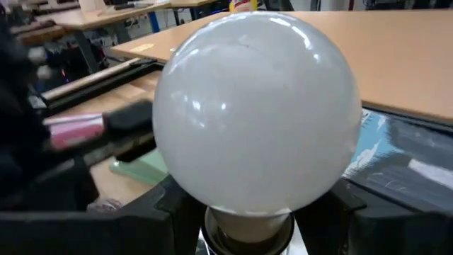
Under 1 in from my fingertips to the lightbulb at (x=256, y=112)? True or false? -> False
